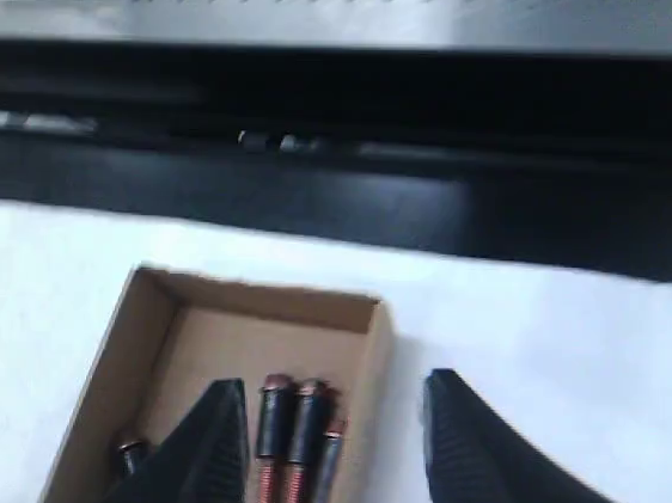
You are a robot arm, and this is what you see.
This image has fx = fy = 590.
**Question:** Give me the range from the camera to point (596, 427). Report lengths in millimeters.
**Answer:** About 265mm.

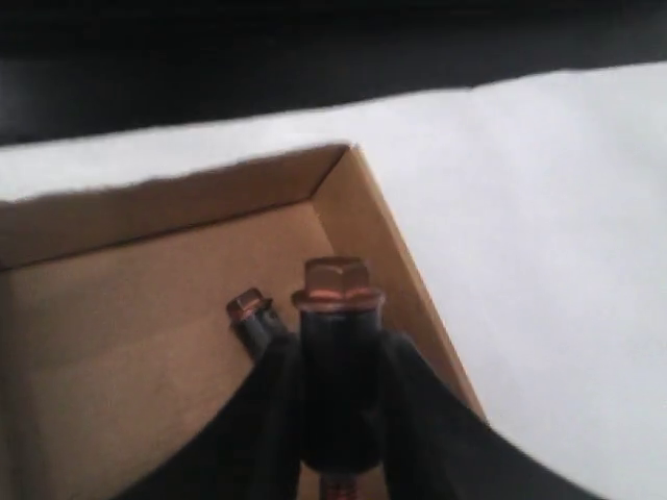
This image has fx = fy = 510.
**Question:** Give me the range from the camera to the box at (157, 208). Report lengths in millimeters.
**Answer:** About 179mm.

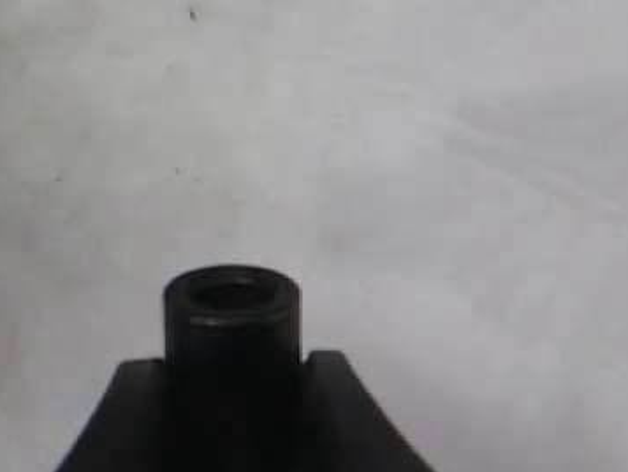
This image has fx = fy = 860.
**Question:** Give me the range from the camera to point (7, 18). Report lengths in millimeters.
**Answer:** About 198mm.

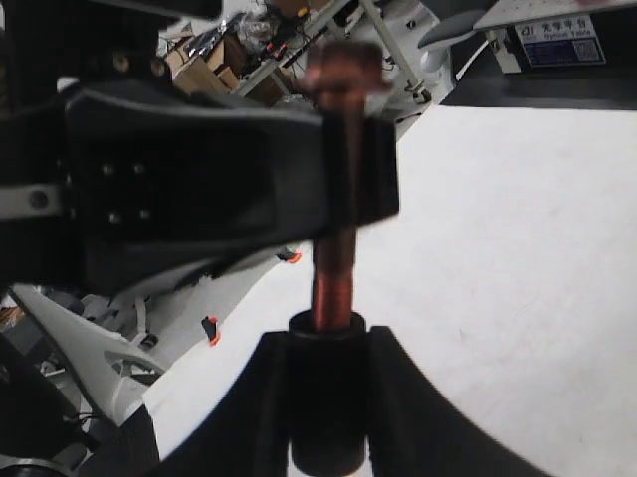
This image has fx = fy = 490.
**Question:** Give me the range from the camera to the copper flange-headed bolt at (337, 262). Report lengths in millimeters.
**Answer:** About 106mm.

